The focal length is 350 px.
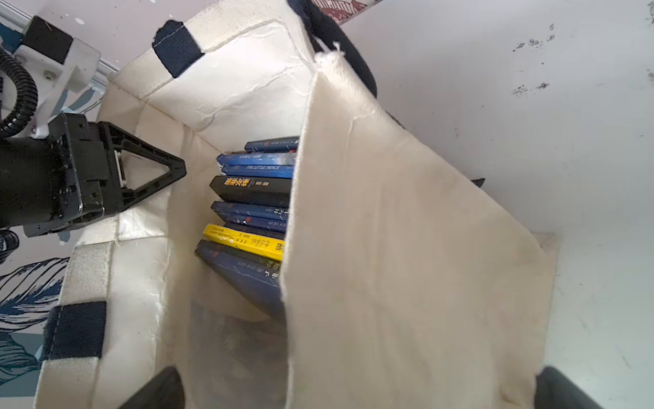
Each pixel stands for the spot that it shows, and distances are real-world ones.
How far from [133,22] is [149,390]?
75.0cm

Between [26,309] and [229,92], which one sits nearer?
[229,92]

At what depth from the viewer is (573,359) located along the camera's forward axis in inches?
9.90

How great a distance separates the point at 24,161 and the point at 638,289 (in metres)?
0.427

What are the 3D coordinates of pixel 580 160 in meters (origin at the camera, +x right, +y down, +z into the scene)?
(0.221, -0.036, 0.285)

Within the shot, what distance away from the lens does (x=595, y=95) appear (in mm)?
291

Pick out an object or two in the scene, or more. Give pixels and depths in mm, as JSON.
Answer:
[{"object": "books", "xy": [251, 210], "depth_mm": 298}]

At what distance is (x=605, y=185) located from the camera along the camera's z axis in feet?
0.877

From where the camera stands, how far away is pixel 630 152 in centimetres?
26.2

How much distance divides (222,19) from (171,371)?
0.228 meters

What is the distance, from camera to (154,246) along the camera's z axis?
1.028 ft

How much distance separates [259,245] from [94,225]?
0.139 metres

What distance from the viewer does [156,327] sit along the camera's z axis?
0.297m

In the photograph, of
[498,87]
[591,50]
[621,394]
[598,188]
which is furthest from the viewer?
[498,87]

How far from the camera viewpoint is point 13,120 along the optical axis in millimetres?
247

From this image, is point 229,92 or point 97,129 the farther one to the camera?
point 229,92

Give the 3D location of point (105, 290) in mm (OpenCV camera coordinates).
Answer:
(-169, 60, 294)

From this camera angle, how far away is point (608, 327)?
0.795 ft
